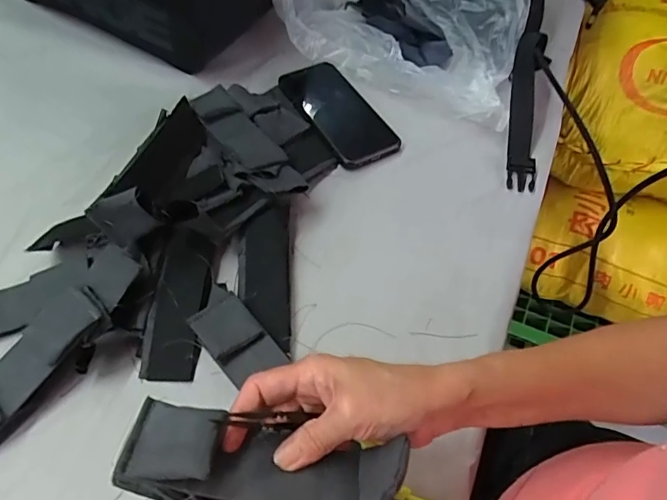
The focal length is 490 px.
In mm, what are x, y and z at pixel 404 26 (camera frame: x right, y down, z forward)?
(86, -272, 591)

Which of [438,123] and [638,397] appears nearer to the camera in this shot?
[638,397]

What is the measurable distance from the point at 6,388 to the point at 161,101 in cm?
35.4

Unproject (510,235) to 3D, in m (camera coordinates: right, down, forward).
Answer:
(0.183, -0.015, 0.502)

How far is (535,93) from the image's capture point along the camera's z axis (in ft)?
1.916

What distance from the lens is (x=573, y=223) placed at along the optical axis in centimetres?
93.7

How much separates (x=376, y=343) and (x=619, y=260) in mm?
686

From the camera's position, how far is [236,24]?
1.920 feet

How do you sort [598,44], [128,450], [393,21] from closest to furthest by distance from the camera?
[128,450]
[393,21]
[598,44]

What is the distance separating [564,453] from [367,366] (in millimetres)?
217

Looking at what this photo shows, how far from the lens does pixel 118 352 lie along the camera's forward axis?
0.418m

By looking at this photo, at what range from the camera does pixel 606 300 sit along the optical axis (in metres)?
0.951

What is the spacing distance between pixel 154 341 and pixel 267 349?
0.098 metres

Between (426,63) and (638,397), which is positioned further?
(426,63)

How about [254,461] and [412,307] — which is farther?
[412,307]

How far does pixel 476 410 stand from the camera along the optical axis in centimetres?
31.6

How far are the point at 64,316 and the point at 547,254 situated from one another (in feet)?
2.813

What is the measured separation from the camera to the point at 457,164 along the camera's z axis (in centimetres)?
54.4

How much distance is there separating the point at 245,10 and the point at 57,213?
319 millimetres

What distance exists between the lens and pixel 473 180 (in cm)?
53.4

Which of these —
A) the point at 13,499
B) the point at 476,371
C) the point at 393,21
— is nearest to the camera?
the point at 476,371

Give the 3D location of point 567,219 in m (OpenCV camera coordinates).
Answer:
(0.453, -0.059, 0.942)

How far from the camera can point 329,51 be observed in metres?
0.608
